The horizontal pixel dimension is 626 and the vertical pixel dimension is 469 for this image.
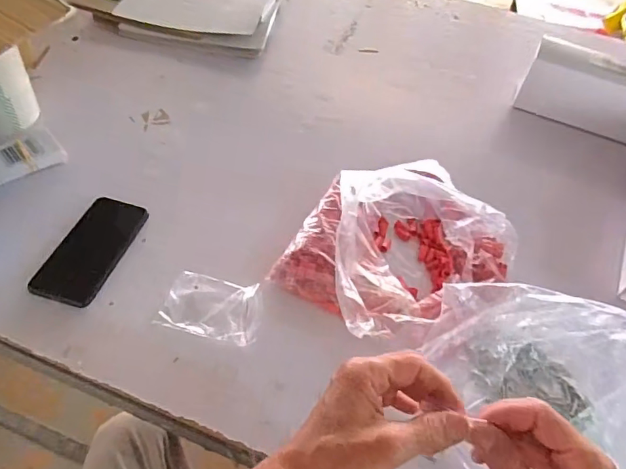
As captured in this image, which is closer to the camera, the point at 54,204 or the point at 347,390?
the point at 347,390

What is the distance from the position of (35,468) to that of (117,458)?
616 millimetres

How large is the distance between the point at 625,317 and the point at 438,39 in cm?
84.0

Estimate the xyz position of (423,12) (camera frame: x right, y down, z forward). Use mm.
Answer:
(285, -574, 1197)

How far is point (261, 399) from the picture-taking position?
503 millimetres

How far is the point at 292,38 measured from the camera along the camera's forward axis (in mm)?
1017

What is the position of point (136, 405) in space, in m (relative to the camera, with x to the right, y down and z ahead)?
(-0.183, 0.175, 0.493)

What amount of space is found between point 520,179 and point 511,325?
17.07 inches

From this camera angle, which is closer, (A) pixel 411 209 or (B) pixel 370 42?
(A) pixel 411 209

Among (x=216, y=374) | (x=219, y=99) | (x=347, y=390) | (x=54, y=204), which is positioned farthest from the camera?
(x=219, y=99)

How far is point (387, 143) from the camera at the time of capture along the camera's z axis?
2.958ft

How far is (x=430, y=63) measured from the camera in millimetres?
1056

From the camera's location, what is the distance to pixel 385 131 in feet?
3.004

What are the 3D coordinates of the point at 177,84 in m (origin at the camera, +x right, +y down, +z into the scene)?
(-0.263, -0.292, 0.894)

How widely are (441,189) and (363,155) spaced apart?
314mm

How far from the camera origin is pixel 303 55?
98.1 centimetres

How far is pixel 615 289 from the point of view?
2.172 feet

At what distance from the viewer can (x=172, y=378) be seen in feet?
1.655

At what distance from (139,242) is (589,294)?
615 millimetres

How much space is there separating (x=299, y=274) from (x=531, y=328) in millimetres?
271

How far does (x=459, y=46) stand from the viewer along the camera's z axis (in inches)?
44.14

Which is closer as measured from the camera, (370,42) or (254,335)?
(254,335)

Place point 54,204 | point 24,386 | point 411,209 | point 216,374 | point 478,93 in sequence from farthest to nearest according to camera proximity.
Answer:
point 24,386 > point 478,93 > point 54,204 > point 411,209 > point 216,374
